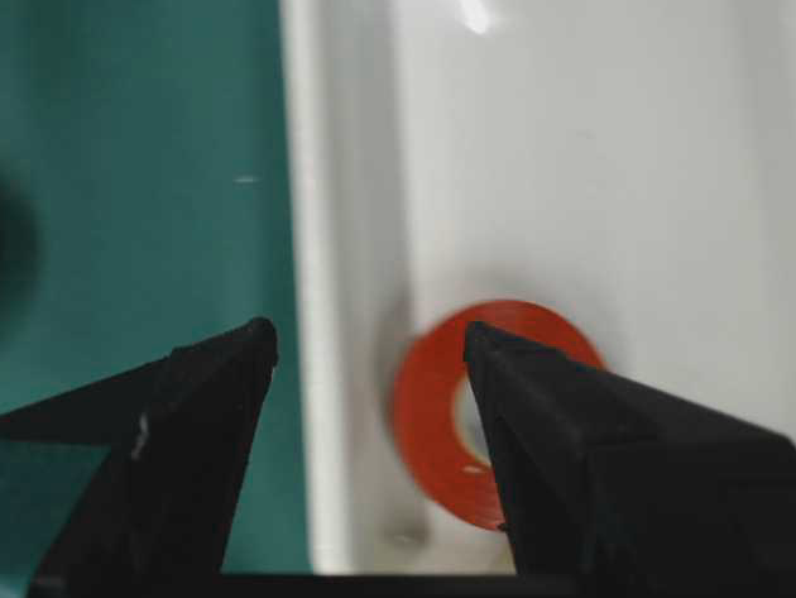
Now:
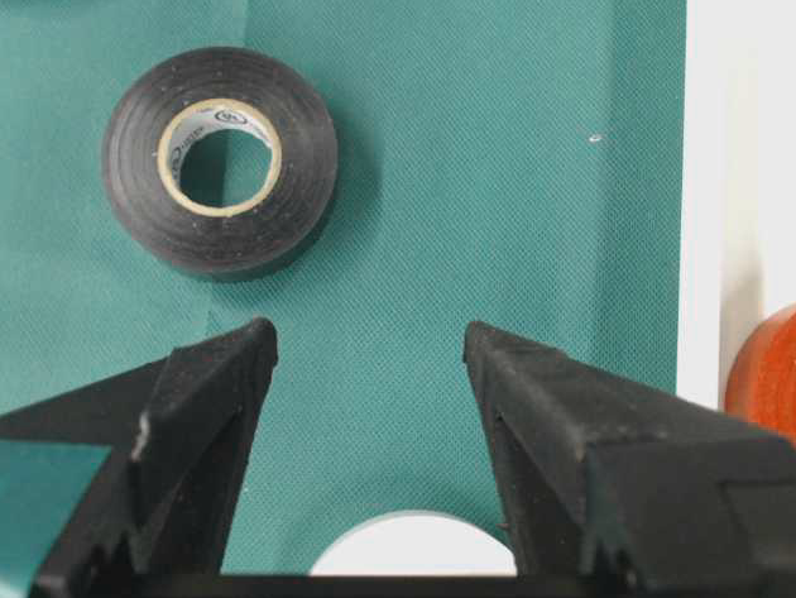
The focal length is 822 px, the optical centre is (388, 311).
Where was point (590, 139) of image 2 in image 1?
[241, 180]
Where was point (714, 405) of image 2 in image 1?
[332, 429]
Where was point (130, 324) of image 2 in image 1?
out of view
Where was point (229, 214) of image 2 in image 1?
out of view
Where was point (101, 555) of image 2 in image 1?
on the gripper
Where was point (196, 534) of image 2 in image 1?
on the gripper
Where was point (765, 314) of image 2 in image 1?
[413, 330]
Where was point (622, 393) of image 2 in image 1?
on the gripper
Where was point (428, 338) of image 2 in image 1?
hidden
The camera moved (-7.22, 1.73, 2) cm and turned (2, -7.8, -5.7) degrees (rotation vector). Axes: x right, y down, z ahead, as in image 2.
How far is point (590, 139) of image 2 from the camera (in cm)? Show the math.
In image 1: (241, 180)
Lens distortion: small
Corrected for the turn = (241, 180) rotated by (-2, 7.8, 5.7) degrees = (367, 203)
Parallax in x = 367 - 590 = -223 px
Pixels from centre = 367 - 388 = -21 px
Depth = (focal length * move right - pixels from centre * move ahead) / parallax = (822 * (-7.22) - (-21) * 2) / (-223) = (-5934.84 - (-42)) / (-223) = -5892.84 / (-223) = 26.4 cm
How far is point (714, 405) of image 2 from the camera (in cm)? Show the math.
In image 1: (332, 429)
Lens distortion: small
Corrected for the turn = (332, 429) rotated by (-2, 7.8, 5.7) degrees = (431, 458)
Parallax in x = 431 - 714 = -283 px
Pixels from centre = 431 - 388 = 43 px
Depth = (focal length * move right - pixels from centre * move ahead) / parallax = (822 * (-7.22) - 43 * 2) / (-283) = (-5934.84 - 86) / (-283) = -6020.84 / (-283) = 21.3 cm
